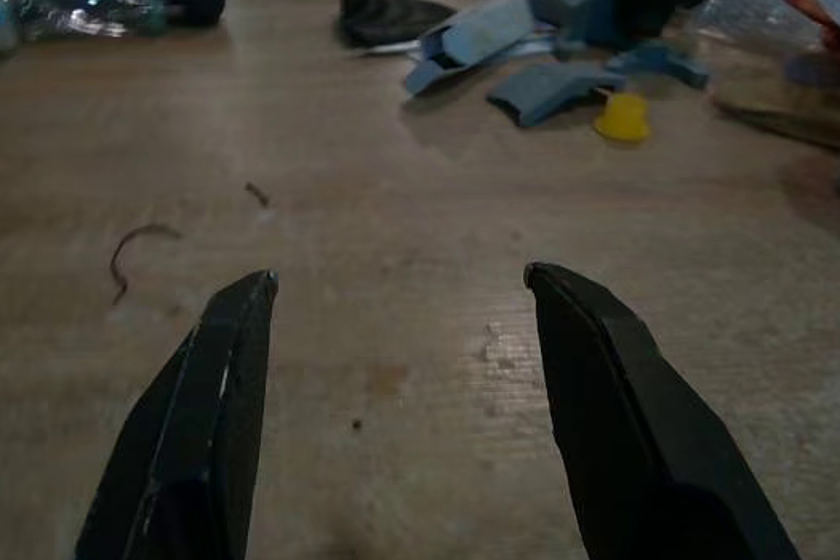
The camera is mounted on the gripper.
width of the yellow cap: 2.4 cm
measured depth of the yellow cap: 34.7 cm
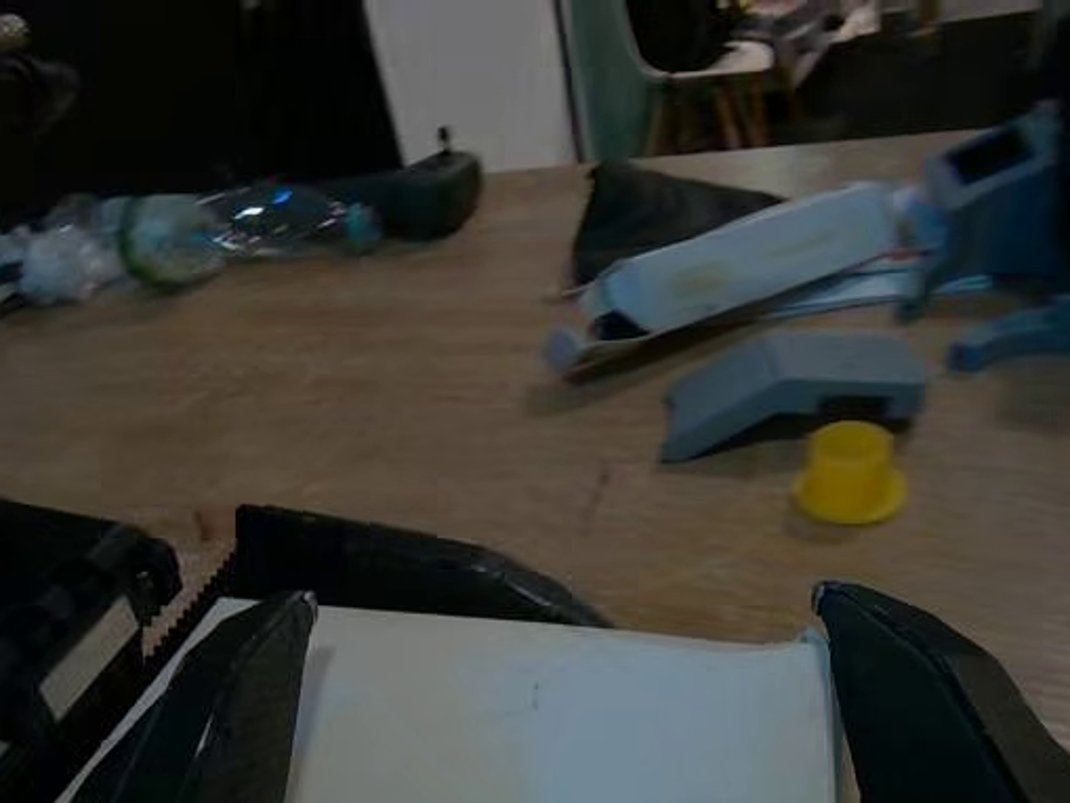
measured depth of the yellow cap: 22.2 cm
